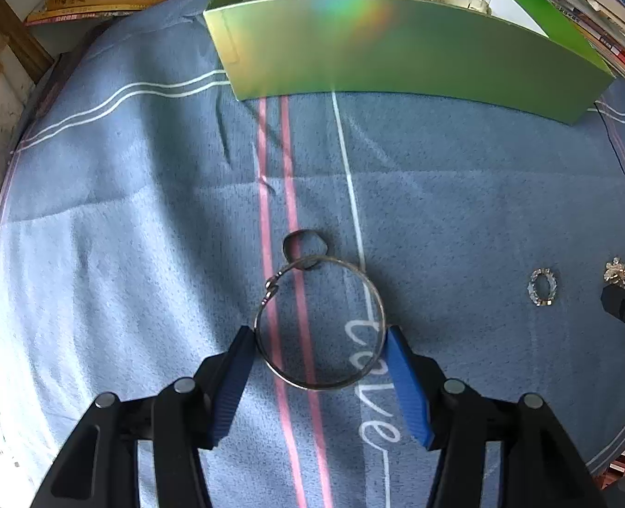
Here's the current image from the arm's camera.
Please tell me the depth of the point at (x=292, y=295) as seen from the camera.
Estimated at 5.3 inches.

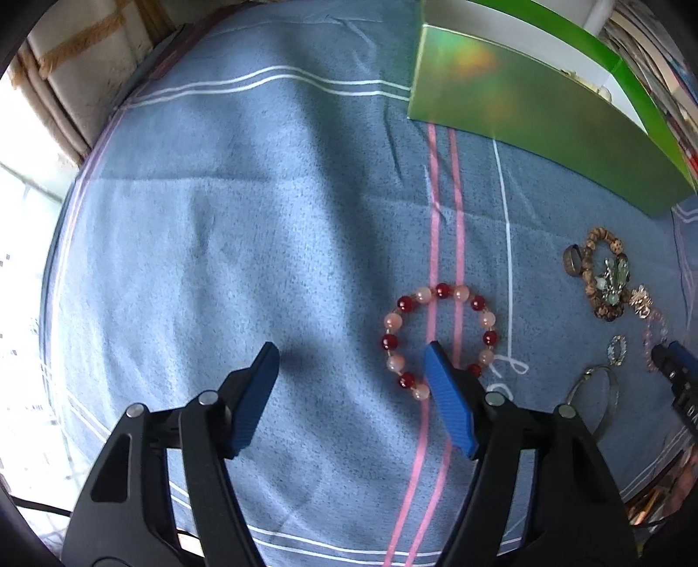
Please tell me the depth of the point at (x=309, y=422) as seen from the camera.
Estimated at 4.7 inches.

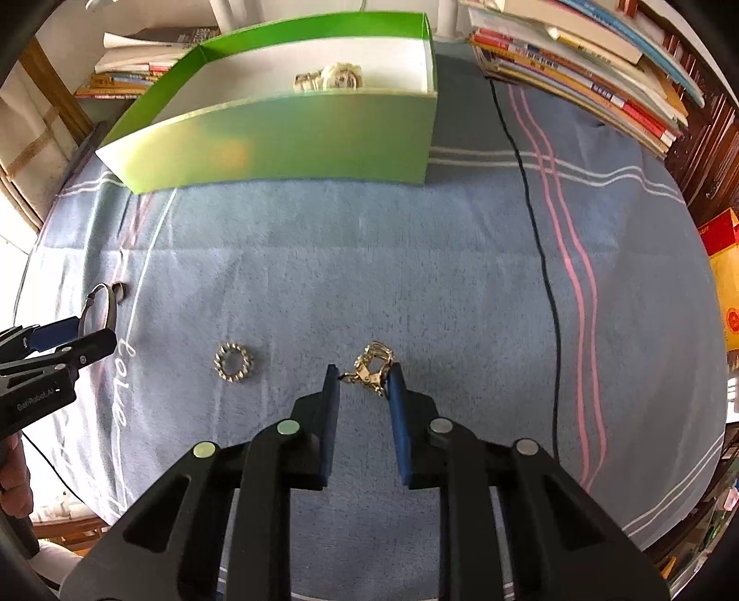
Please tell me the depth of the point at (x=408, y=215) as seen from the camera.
Estimated at 6.9 inches.

